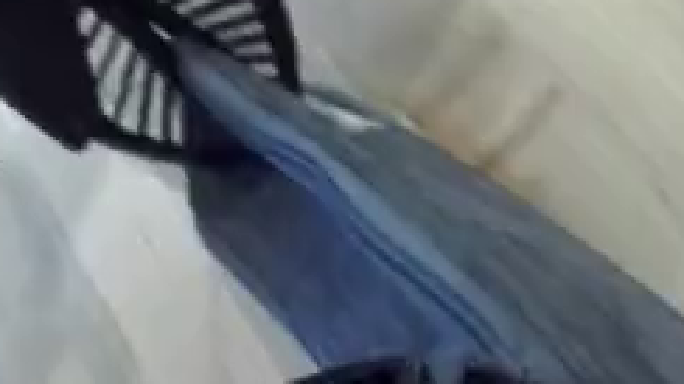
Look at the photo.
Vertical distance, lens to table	0.312 meters
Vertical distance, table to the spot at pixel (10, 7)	0.131 meters
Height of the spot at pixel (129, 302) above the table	0.000 meters
